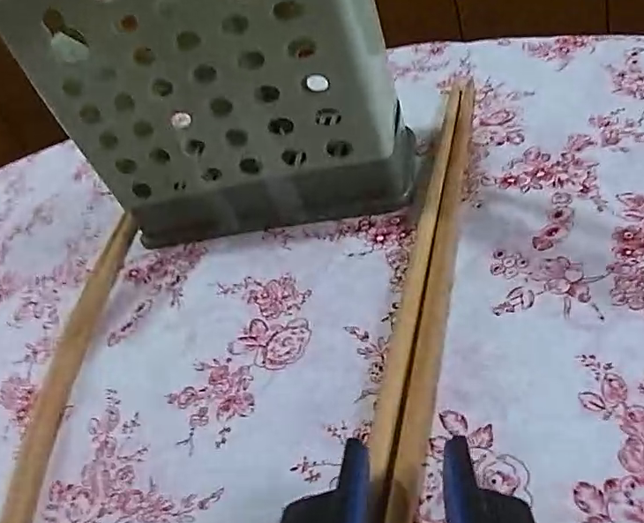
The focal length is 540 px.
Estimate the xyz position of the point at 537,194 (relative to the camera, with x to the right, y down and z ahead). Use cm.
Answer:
(8.1, -2.7, 19.4)

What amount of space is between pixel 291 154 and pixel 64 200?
18.8 centimetres

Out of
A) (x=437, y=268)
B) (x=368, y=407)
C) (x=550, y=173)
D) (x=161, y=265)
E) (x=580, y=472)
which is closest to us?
(x=580, y=472)

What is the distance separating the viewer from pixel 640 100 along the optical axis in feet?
0.713

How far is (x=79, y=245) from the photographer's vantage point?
276 mm

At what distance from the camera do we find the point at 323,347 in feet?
0.571

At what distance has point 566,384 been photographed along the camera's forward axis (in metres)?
0.137

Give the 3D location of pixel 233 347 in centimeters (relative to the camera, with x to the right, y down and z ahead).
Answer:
(-3.1, 3.0, 18.7)

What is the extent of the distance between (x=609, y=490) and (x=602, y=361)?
4.0 cm

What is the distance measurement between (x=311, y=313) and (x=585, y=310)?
0.298 ft

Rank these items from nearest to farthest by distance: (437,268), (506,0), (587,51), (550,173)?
1. (437,268)
2. (550,173)
3. (587,51)
4. (506,0)

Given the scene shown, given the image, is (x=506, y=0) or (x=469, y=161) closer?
(x=469, y=161)

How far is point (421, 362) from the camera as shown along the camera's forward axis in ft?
0.508

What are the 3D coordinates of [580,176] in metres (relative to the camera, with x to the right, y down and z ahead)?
(0.099, -0.035, 0.193)

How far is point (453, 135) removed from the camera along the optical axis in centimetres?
22.9

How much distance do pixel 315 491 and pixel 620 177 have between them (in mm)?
160

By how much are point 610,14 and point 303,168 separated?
51.02 inches

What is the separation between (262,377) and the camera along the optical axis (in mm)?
174

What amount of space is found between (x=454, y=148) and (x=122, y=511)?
0.619 feet

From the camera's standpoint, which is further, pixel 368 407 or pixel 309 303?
pixel 309 303

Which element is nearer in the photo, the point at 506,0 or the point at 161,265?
the point at 161,265

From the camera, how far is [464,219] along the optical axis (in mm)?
195

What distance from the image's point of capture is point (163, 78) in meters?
0.180
